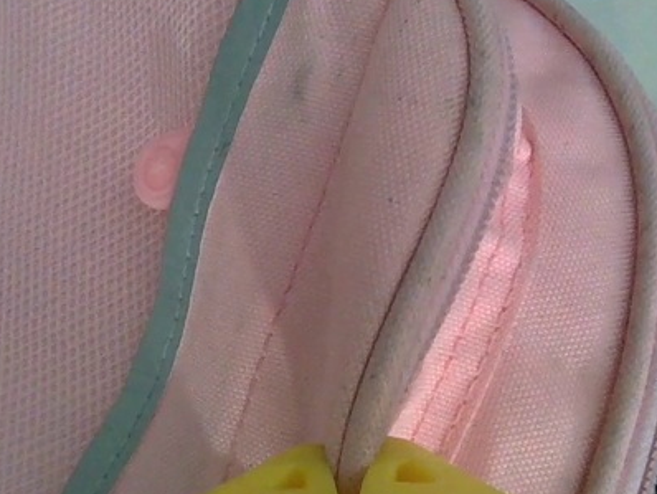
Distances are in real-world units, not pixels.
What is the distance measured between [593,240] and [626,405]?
0.028 metres

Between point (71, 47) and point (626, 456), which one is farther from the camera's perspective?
point (71, 47)

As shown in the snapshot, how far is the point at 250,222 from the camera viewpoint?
0.124m

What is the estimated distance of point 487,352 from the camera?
106mm

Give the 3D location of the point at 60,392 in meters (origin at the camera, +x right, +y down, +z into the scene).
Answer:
(-0.052, 0.028, 0.128)

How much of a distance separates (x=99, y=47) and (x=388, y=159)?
0.236ft

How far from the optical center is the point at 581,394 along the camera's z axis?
0.352 ft

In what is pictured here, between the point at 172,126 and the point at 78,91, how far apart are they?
0.070 ft

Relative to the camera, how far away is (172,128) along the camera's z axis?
5.24 inches

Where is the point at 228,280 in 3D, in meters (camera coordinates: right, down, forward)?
(-0.019, 0.006, 0.124)

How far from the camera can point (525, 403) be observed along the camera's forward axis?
10.6cm

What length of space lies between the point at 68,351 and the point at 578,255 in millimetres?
98

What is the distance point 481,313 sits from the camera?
0.105 metres

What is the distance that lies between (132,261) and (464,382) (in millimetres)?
69

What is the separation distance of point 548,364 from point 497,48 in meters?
0.052

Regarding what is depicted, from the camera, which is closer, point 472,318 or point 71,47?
point 472,318

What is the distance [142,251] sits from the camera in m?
0.131

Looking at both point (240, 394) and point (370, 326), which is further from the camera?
point (240, 394)

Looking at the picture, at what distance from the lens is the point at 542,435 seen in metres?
0.105

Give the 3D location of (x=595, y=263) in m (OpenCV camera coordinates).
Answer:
(0.046, 0.003, 0.112)

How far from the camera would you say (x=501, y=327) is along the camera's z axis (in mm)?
107
